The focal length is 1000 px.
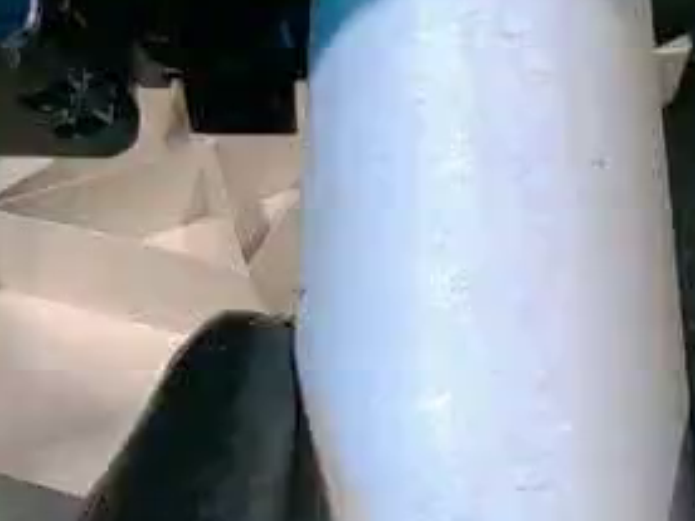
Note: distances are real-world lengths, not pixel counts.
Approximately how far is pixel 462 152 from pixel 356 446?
0.03 meters

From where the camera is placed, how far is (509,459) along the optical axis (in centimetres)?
8.9

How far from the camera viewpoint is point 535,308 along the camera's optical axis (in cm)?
9.5

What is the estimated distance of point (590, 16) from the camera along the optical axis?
10.9 centimetres

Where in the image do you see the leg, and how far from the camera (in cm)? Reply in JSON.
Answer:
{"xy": [487, 441], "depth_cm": 9.0}

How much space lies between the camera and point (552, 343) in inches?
3.68

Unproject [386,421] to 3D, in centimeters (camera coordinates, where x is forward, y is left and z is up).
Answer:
(9.3, -0.4, -1.5)

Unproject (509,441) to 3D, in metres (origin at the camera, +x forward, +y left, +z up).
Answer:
(0.090, -0.015, -0.017)

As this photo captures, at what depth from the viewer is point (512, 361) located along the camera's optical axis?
92mm

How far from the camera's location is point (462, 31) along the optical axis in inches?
4.21

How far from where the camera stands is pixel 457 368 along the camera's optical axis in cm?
9.3

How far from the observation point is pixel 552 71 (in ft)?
0.35
